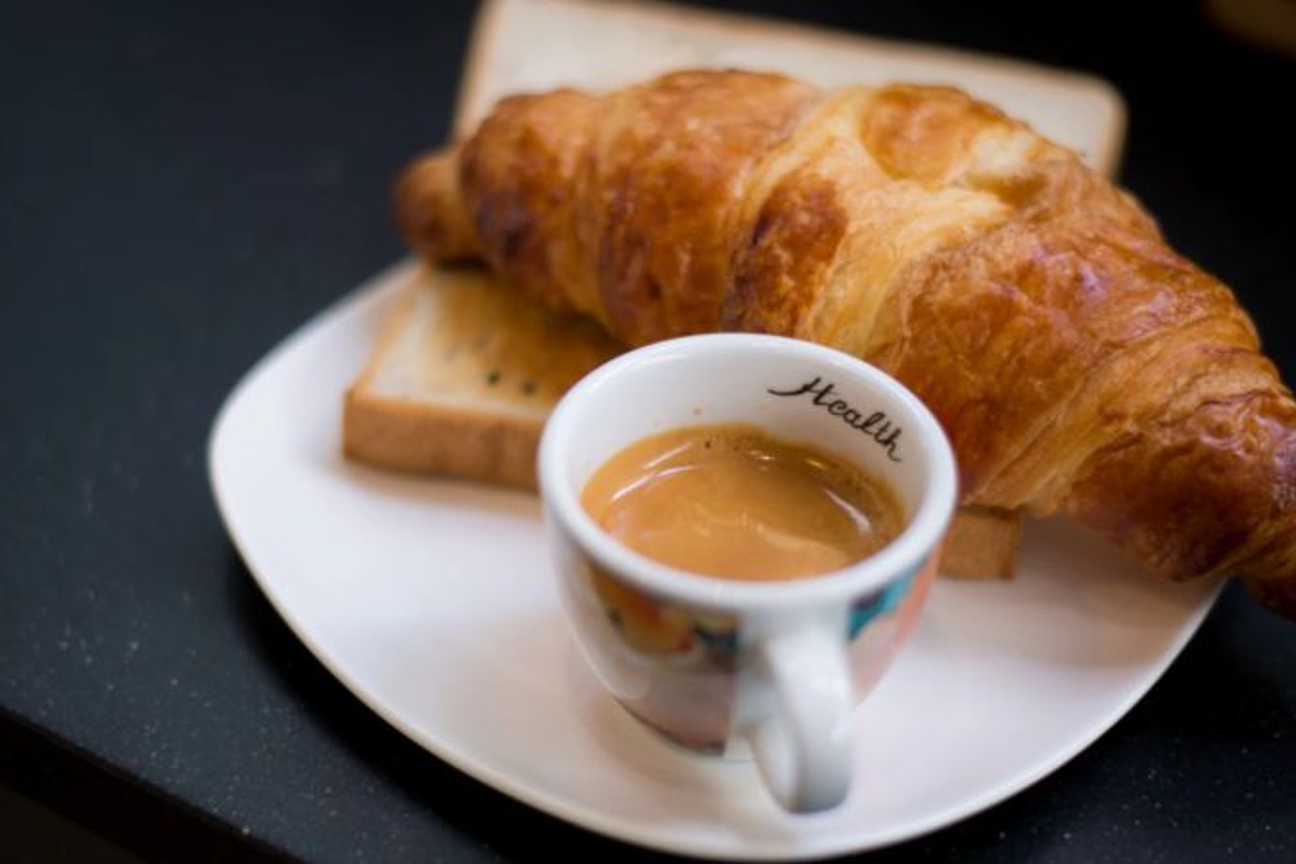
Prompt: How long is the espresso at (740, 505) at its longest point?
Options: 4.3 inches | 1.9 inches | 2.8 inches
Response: 1.9 inches

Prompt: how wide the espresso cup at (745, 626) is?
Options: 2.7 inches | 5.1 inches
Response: 2.7 inches

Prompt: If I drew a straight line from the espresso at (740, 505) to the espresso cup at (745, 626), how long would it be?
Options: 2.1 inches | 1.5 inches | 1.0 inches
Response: 1.5 inches

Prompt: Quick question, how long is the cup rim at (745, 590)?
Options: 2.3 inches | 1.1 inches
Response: 2.3 inches

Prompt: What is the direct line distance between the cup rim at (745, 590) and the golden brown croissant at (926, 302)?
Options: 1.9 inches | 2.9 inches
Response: 2.9 inches

